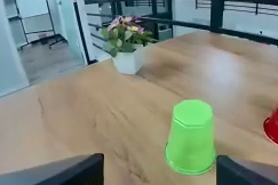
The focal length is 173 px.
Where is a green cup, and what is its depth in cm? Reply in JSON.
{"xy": [191, 137], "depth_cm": 18.6}
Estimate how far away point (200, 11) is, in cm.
627.3
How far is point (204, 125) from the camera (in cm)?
18.3
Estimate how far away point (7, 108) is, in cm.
34.1
